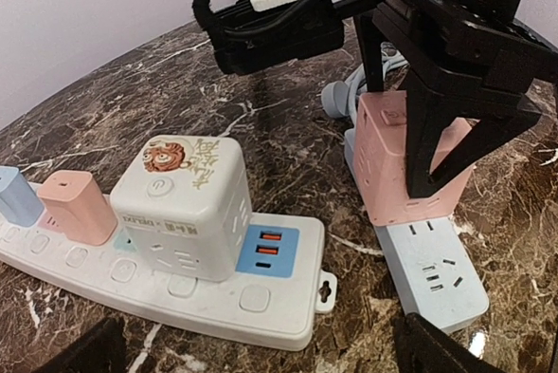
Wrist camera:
To guard the pink cube at (380, 158) against a sideways collision with the white power strip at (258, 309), on which side of the pink cube at (380, 158) should a bumper go, right or left?
Left.
Which side edge of the image is the white power strip not nearer to than the pink cube at (380, 158), right or left?
Right.
Suppose the pink plug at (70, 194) gets nudged to the right in the picture; would it end up more centred?
Yes.
To protect a centred gripper from the pink plug, on which side should a bumper pad go, right or left?
Left.
